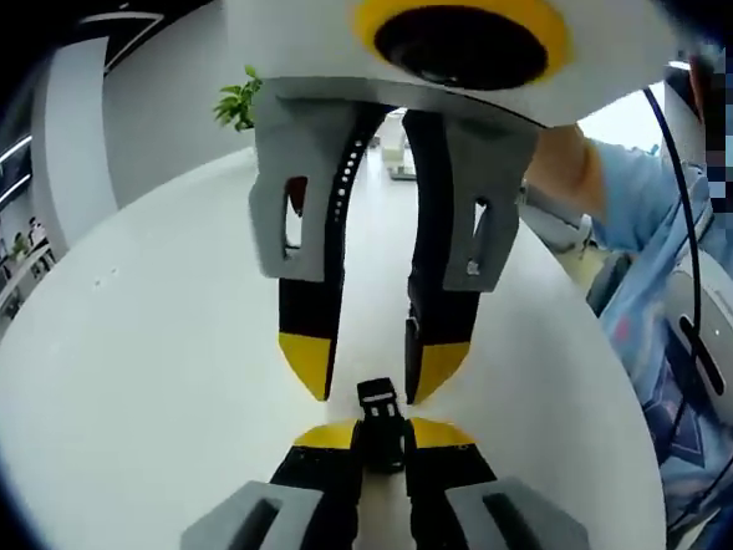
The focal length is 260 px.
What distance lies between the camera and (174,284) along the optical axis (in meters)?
0.214

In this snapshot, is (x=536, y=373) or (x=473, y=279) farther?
(x=536, y=373)

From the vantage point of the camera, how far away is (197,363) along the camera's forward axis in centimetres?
14.0

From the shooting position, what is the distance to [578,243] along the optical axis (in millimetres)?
956

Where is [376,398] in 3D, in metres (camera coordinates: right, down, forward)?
(0.005, 0.060, 0.118)

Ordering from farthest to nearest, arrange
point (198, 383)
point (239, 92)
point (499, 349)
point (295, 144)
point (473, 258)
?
point (239, 92)
point (499, 349)
point (198, 383)
point (473, 258)
point (295, 144)

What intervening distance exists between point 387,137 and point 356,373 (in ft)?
2.200

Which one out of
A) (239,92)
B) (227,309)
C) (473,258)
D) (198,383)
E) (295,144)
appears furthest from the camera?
(239,92)

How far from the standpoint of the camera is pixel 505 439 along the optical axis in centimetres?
9.9

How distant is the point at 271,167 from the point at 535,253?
29.2 centimetres

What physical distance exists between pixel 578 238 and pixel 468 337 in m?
1.328

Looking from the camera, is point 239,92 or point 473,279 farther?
point 239,92

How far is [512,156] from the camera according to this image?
2.61 inches

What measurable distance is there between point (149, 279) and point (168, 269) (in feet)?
0.088

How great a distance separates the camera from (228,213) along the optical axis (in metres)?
0.368

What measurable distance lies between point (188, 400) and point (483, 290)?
0.165m

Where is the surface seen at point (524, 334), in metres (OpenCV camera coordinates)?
(0.112, 0.040, 0.159)

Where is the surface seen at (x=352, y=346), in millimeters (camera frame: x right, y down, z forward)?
(-8, 43, 156)

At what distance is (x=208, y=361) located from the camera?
142mm

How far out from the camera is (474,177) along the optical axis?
0.235ft

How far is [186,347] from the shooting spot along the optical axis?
0.150 meters

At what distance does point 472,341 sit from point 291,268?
126 mm

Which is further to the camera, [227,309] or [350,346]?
[227,309]
